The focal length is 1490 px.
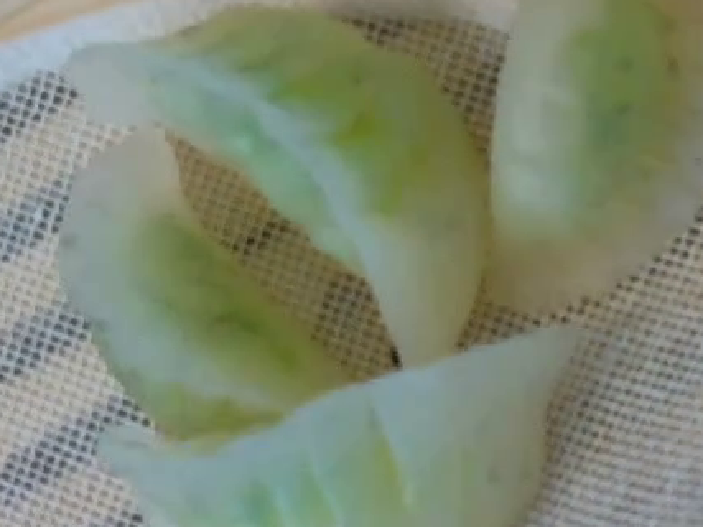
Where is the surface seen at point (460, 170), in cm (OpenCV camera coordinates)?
(1.2, -1.0, 16.8)

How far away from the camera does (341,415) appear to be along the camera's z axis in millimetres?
161

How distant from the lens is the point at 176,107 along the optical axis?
0.17 m

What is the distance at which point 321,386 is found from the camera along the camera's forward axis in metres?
0.18

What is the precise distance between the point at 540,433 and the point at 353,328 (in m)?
0.03

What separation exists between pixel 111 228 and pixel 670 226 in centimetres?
6.7

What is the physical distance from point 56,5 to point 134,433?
2.13 inches

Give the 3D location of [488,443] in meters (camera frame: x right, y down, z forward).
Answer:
(0.015, 0.020, 0.165)

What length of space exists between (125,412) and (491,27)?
6.6 cm

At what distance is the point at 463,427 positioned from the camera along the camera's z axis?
0.538ft

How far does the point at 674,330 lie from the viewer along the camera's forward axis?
168 mm

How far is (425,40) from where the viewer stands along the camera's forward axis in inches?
7.00

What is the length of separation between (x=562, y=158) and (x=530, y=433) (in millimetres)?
31

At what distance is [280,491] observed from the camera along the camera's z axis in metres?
0.16

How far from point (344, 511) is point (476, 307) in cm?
2.9

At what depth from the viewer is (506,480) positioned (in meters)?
0.17

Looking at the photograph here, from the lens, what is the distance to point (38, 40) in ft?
0.64

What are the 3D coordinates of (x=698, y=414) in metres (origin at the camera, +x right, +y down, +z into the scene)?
(0.039, 0.017, 0.166)
